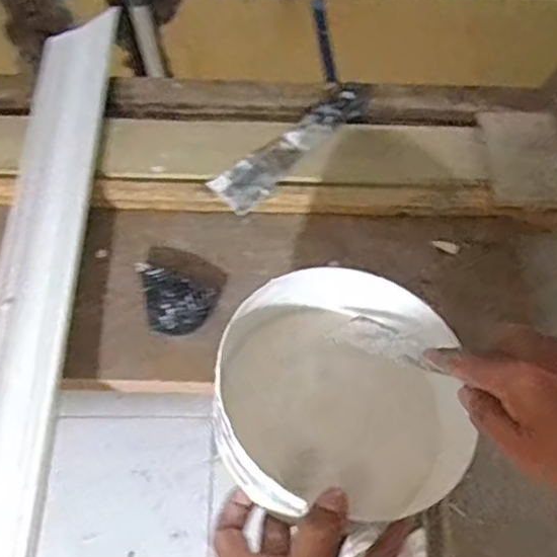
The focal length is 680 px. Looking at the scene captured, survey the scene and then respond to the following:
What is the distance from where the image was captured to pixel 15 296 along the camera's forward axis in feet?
1.937

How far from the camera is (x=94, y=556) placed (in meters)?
1.630

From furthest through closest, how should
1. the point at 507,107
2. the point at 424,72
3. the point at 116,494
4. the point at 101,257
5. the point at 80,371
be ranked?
the point at 116,494, the point at 424,72, the point at 507,107, the point at 101,257, the point at 80,371

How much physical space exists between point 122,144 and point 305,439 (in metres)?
0.372

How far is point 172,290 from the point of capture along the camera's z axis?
0.611 m

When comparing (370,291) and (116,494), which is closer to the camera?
(370,291)

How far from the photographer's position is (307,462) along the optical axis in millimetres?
473

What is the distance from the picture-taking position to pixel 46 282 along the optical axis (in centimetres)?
59.9

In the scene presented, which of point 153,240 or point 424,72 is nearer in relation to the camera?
point 153,240

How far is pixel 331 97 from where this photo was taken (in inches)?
27.25

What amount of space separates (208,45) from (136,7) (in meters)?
0.129

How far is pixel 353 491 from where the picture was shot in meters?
0.467

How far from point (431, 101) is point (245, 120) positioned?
0.200m

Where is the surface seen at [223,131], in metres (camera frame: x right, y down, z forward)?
(-0.056, -0.150, 0.694)

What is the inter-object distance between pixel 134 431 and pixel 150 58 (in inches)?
36.81

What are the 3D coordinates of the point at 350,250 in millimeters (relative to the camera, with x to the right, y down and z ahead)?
(71, -27, 663)

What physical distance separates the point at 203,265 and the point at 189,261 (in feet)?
0.045

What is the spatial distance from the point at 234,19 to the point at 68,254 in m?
0.671

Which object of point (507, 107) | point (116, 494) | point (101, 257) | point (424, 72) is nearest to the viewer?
point (101, 257)

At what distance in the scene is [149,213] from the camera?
0.671 meters

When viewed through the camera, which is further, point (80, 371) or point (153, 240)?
point (153, 240)

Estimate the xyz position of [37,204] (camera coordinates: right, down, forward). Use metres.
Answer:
(-0.224, -0.069, 0.639)

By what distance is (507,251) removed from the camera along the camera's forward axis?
66.6 cm
